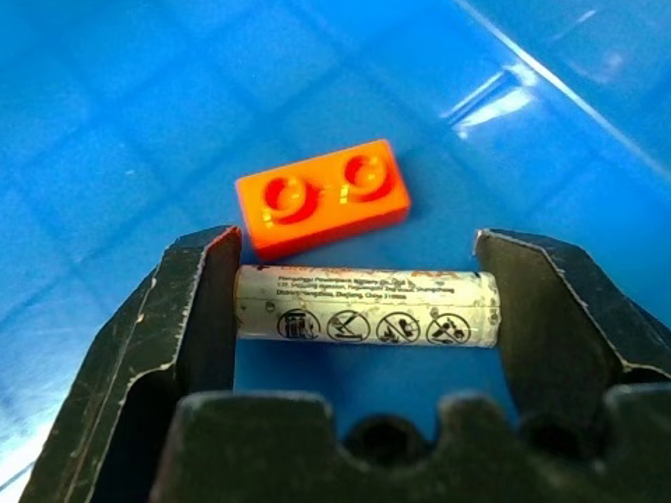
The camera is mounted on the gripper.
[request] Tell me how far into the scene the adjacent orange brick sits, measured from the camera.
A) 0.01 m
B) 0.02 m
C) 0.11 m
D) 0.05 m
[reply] C) 0.11 m
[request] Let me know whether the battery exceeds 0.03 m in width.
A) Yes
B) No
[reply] B) No
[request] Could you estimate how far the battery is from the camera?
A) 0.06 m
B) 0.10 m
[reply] B) 0.10 m
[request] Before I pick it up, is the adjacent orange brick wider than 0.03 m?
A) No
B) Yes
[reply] A) No
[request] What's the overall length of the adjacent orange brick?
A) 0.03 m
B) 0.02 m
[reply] A) 0.03 m
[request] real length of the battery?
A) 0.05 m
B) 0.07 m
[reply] A) 0.05 m
